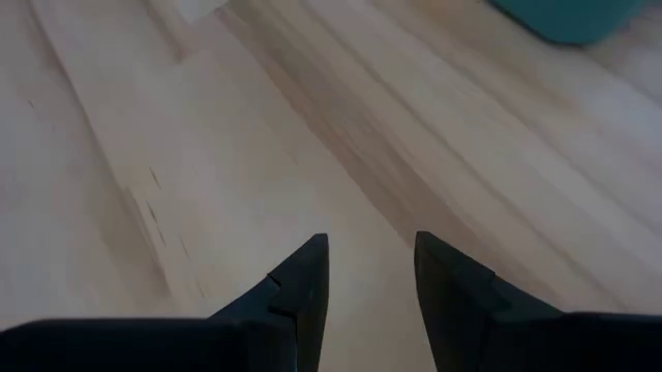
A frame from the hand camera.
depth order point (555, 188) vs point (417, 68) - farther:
Point (417, 68).
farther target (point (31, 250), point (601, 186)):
Point (31, 250).
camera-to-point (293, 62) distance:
215 mm.
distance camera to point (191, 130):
208 mm.
